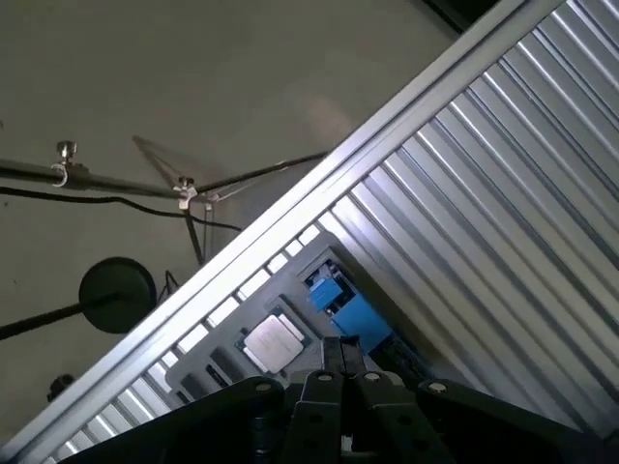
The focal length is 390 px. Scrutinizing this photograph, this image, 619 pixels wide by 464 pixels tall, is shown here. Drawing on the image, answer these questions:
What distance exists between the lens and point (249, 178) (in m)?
1.197

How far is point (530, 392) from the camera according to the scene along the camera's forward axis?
353mm

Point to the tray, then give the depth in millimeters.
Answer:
(290, 276), 355 millimeters

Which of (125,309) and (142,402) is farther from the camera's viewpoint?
(125,309)

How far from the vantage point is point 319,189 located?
363mm

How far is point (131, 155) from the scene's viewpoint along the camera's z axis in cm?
123.7

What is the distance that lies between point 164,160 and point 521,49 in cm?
109.8

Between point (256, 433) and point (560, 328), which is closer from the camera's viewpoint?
point (256, 433)

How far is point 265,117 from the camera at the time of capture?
1.209 m

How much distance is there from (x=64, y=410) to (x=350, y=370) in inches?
14.43

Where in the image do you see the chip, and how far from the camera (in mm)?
(274, 342), 342 mm

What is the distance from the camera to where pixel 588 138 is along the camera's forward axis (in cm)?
34.8

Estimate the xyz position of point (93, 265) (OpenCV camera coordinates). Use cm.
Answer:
(-70.0, 9.1, 123.5)

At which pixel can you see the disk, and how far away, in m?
[352, 313], 0.195 m

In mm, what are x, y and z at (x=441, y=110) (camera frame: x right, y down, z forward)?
(125, -120, 360)

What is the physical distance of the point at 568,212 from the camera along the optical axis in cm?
34.9

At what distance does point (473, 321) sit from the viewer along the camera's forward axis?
0.354m

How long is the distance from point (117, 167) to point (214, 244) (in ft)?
1.345

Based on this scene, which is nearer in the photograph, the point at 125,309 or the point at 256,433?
the point at 256,433

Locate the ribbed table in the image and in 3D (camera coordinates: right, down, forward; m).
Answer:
[483,193], at (0.162, -0.041, 0.356)

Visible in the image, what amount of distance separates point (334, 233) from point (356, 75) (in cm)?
98.1
